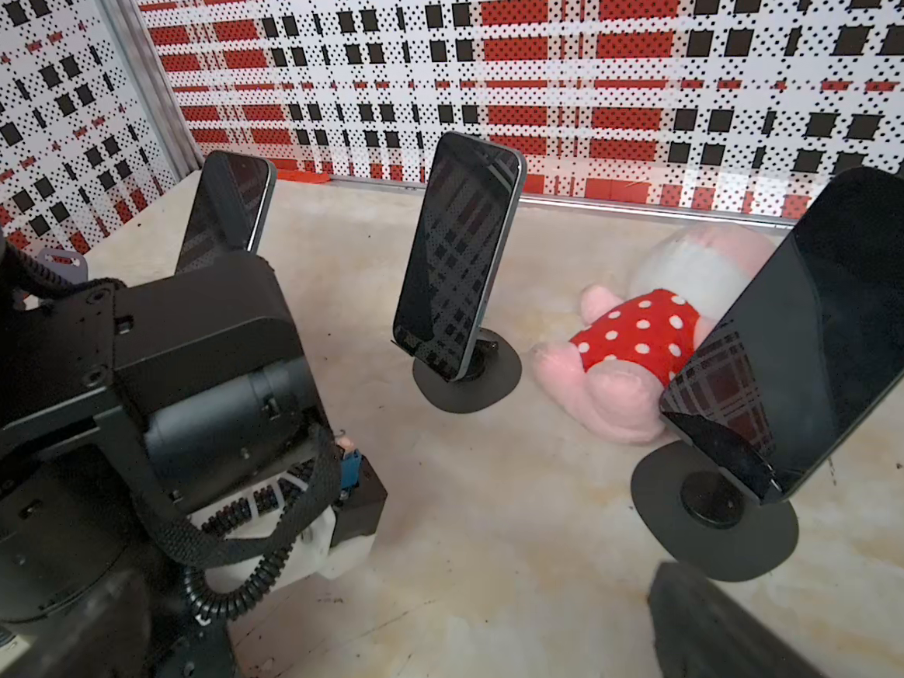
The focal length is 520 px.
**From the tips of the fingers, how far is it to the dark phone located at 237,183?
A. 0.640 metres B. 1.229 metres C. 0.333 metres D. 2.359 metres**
C. 0.333 metres

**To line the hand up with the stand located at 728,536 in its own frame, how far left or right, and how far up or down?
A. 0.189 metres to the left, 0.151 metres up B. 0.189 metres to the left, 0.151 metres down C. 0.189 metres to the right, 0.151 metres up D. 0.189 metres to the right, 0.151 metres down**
D. 0.189 metres to the right, 0.151 metres down

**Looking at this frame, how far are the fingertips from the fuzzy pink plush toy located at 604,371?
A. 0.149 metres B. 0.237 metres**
B. 0.237 metres

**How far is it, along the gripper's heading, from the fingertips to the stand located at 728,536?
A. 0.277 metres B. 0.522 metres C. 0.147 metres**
C. 0.147 metres

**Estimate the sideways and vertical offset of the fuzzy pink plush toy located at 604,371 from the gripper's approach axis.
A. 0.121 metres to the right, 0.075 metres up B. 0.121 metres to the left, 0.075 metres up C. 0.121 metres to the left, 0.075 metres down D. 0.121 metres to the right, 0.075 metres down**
D. 0.121 metres to the right, 0.075 metres down

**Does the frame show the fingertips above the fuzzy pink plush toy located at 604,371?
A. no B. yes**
A. no

